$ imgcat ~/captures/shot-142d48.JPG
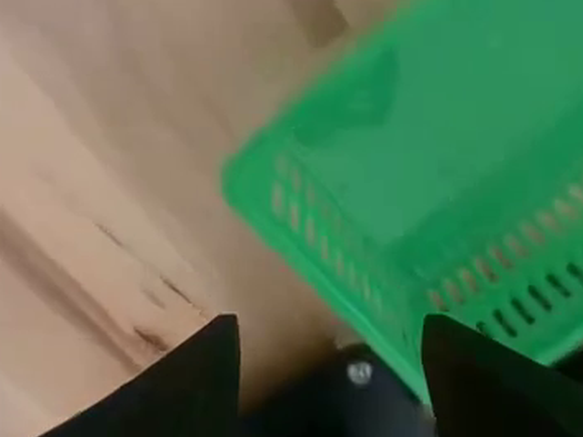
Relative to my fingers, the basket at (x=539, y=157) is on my right.
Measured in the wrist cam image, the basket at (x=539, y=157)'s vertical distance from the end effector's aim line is 0.015 m up.
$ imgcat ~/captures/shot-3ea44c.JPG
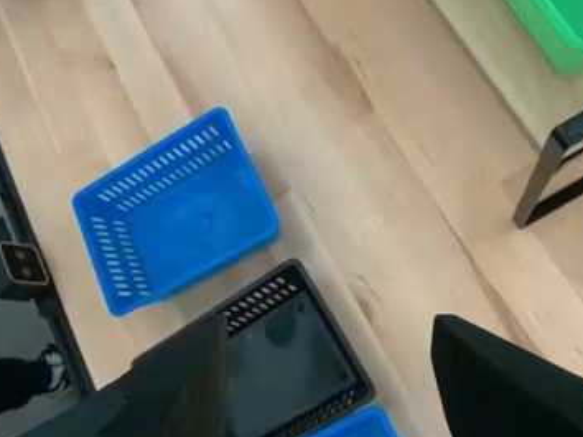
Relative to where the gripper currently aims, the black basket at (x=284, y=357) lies 0.016 m left and 0.182 m down.
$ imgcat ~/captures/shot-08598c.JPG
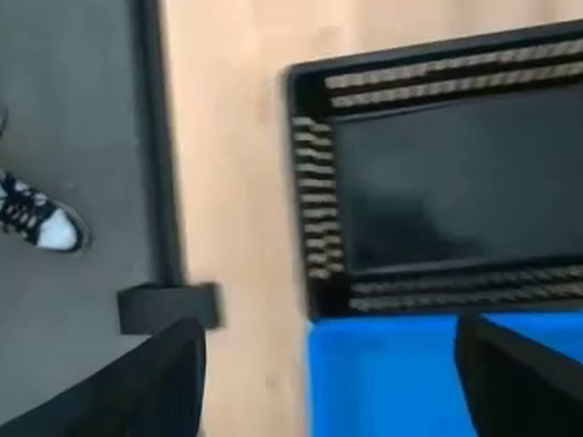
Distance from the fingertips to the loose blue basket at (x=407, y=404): 0.192 m.
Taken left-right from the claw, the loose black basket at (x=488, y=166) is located 0.088 m right.
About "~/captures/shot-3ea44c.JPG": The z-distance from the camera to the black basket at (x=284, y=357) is 0.432 m.
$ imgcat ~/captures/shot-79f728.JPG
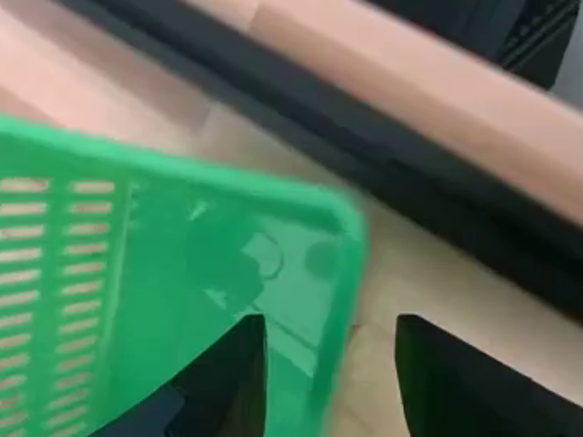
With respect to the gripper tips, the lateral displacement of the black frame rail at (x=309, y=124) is 0.005 m left.
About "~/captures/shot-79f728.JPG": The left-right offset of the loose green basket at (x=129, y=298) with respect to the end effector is 0.070 m left.
